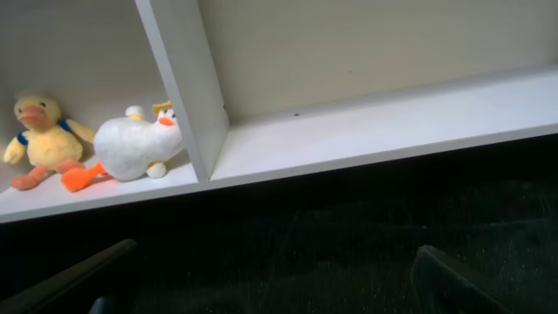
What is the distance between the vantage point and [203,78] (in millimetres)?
364

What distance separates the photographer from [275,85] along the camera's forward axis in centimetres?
45.1

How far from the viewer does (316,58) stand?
43.2 cm

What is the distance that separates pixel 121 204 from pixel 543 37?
63.5cm

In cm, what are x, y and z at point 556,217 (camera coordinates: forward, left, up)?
(28.7, -28.2, -5.8)

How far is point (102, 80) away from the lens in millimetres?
416

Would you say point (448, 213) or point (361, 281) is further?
point (448, 213)

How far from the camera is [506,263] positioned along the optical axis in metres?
0.256

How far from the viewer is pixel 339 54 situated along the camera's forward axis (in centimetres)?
43.1

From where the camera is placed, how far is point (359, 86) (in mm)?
455

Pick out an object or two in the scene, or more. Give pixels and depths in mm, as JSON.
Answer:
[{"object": "white plush duck", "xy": [131, 149], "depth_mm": 319}, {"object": "yellow plush duck", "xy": [39, 135], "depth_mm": 392}]

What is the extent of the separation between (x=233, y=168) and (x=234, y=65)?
178 millimetres

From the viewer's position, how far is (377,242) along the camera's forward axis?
0.307 meters

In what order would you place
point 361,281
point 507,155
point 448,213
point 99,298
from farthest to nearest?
point 507,155 > point 448,213 > point 361,281 > point 99,298

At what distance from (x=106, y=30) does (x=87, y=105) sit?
0.121m

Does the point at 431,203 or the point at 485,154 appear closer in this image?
the point at 431,203

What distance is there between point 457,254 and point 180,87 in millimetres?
315

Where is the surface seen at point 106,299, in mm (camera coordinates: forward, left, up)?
(77, 47, -38)
